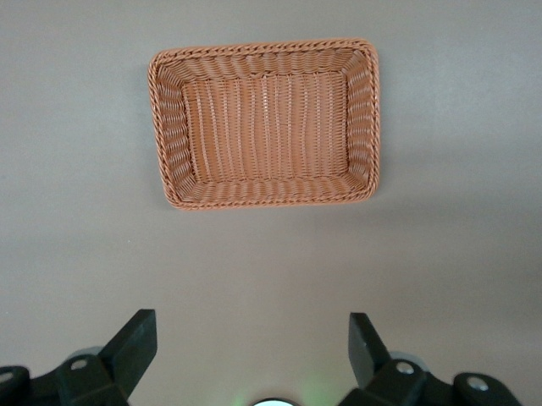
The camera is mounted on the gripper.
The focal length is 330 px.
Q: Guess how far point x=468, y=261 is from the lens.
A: 61.8 centimetres
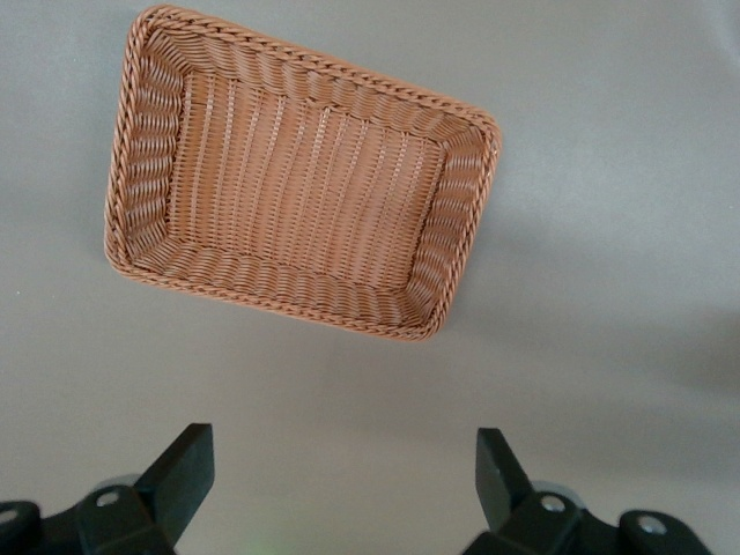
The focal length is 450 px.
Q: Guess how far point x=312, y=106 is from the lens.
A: 45.3 centimetres
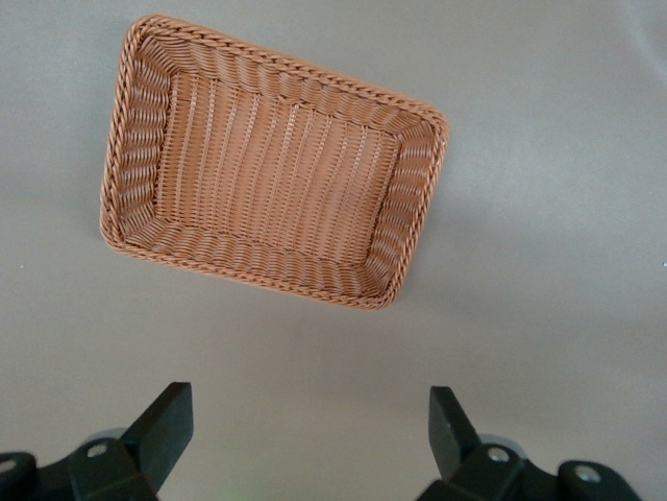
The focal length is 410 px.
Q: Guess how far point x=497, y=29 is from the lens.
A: 48.1 centimetres
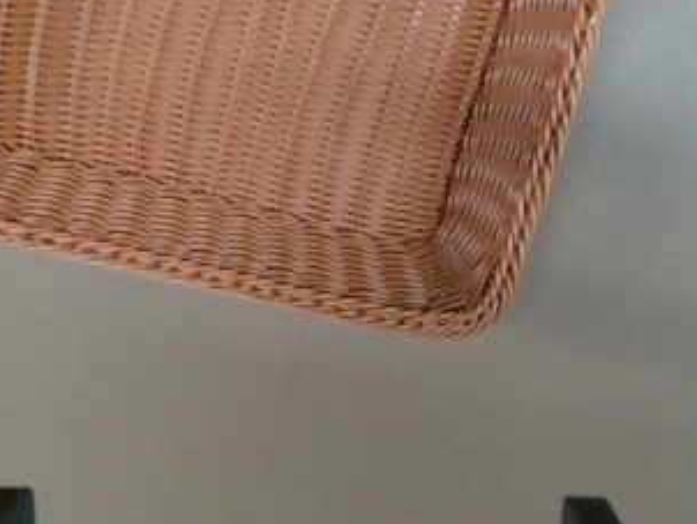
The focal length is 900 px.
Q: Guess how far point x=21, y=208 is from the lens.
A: 47.2 centimetres
